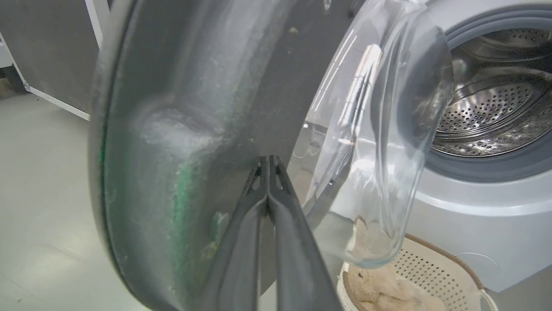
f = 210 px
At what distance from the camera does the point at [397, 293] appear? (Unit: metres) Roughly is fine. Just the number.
0.44
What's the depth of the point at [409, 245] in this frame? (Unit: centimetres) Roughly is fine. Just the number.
53
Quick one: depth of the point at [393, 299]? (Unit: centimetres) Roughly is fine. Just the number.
45
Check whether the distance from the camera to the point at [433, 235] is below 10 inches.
No.
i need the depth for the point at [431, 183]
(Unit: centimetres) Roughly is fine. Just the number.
50
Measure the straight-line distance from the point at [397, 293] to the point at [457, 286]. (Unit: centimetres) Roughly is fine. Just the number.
19
